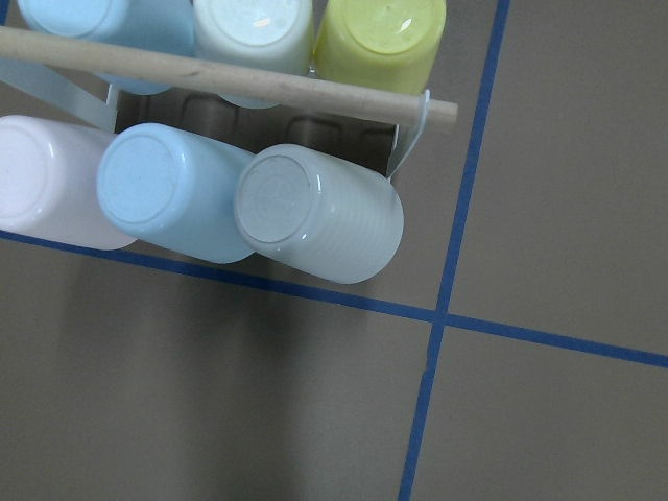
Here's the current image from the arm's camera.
[INFO] the spot at pixel column 162, row 203 depth: 229 mm
[INFO] grey cup (x, y): column 318, row 220
